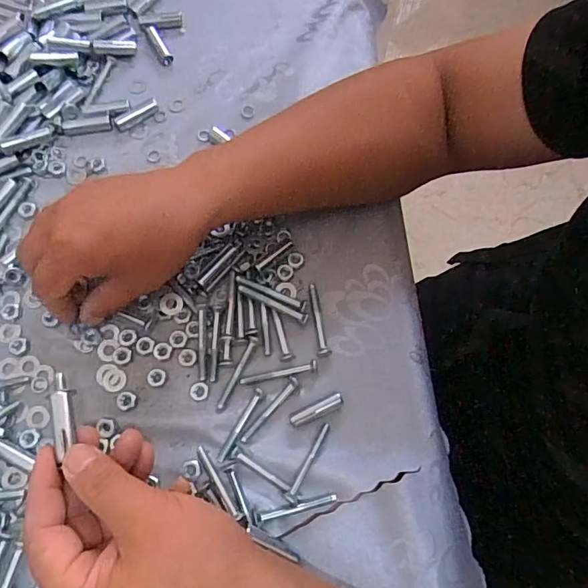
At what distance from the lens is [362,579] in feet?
1.024

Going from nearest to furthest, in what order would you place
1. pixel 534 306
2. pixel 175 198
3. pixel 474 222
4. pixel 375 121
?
pixel 175 198 → pixel 375 121 → pixel 534 306 → pixel 474 222

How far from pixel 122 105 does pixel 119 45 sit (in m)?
0.064

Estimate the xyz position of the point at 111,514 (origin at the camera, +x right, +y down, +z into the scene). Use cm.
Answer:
(-8.9, 10.8, 23.6)

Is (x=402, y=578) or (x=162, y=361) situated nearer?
(x=402, y=578)

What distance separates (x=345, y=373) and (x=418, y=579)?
0.456 feet

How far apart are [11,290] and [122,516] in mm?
221

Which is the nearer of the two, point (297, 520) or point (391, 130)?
point (297, 520)

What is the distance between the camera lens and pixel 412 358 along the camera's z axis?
360 mm

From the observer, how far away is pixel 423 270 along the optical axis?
4.036 ft

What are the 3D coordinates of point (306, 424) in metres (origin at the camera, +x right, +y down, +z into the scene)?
(0.009, 0.092, 0.341)

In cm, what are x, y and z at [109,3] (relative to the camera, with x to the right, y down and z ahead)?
(-17.5, -27.5, 45.8)

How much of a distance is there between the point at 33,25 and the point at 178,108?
155 millimetres

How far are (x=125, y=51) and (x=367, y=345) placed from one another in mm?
342

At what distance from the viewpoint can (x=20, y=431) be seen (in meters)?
0.336

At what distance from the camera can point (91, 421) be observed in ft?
1.110

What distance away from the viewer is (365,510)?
32.3cm

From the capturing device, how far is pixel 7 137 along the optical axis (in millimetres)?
395

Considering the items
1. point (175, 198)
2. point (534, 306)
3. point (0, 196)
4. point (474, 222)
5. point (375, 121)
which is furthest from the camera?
point (474, 222)

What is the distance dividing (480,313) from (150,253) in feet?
1.244

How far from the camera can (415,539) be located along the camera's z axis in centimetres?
31.6

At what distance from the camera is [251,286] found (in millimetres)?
359
